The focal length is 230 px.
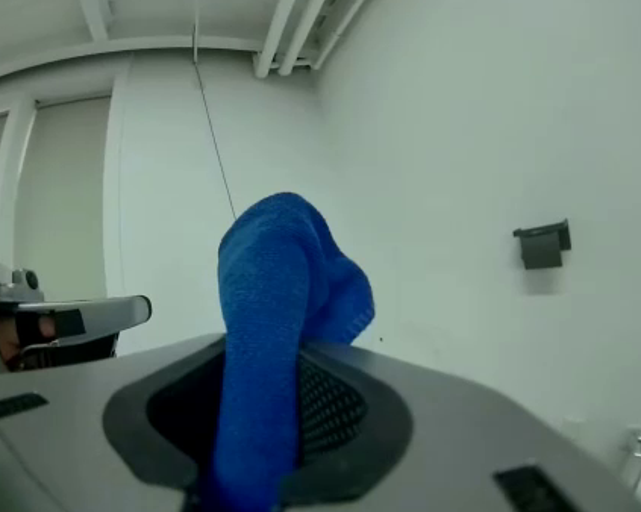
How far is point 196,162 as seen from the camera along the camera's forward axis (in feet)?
3.72

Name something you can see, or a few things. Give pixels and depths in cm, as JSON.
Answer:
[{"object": "blue cloth", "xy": [279, 287], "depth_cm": 9.5}]

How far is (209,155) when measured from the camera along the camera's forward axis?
46.23 inches

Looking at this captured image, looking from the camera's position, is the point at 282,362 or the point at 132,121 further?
the point at 132,121

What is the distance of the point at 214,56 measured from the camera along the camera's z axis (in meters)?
1.19

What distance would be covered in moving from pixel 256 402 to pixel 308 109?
186.2cm

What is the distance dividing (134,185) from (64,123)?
908 millimetres

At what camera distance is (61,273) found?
841mm

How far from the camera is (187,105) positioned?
1.10m

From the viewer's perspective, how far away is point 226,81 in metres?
1.23

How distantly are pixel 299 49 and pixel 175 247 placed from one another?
5.002ft

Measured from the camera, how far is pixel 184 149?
109.7cm

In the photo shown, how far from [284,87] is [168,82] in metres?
0.87

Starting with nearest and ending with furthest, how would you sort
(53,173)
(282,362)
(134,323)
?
(282,362)
(134,323)
(53,173)

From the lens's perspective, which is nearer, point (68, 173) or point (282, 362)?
point (282, 362)

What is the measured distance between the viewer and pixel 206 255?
1160 mm

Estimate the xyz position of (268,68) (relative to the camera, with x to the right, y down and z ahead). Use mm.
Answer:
(-300, -1334, 1276)

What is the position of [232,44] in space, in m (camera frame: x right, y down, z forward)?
(-0.530, -1.476, 1.101)
